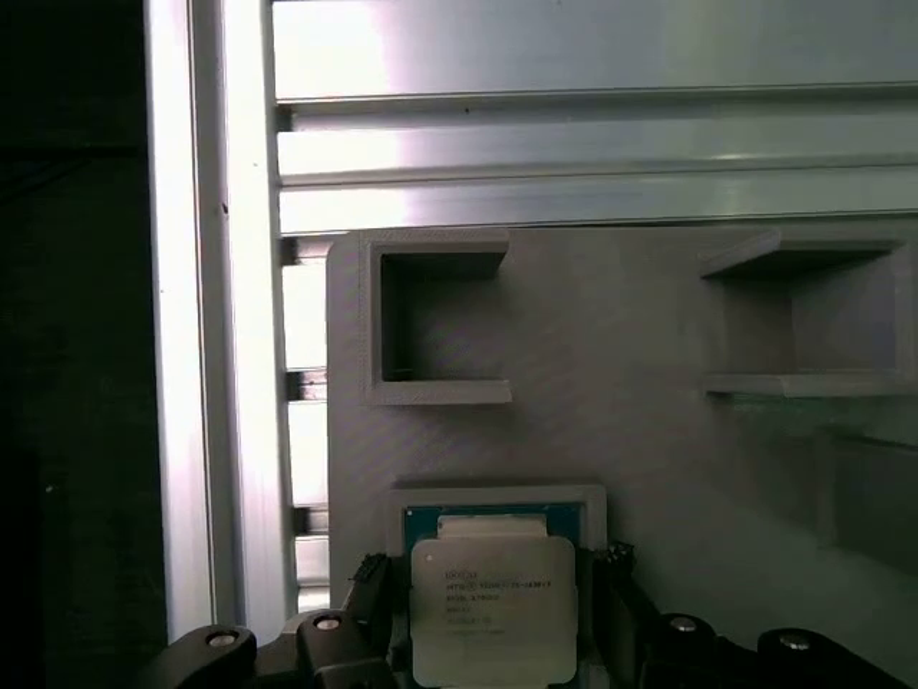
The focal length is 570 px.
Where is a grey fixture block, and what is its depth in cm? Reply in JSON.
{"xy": [419, 276], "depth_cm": 15.4}
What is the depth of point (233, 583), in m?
0.168
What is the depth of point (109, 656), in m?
0.967
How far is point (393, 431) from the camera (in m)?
0.163
